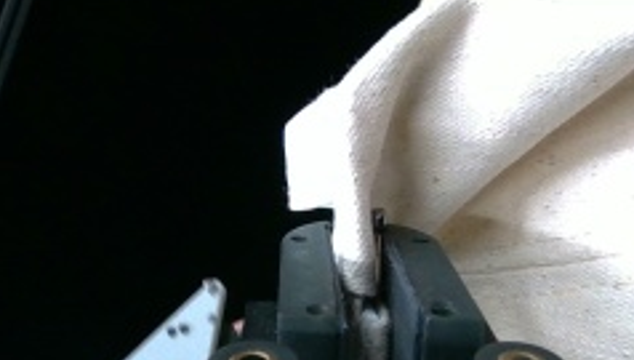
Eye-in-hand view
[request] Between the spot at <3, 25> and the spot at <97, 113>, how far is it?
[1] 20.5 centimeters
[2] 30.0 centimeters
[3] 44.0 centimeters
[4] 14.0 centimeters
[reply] 1
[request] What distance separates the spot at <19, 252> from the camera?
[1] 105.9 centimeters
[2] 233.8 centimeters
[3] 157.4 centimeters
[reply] 1
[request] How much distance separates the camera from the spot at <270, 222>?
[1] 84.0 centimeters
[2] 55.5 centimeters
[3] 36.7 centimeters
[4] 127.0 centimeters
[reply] 4
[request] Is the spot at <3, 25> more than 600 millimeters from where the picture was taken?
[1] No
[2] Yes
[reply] 2
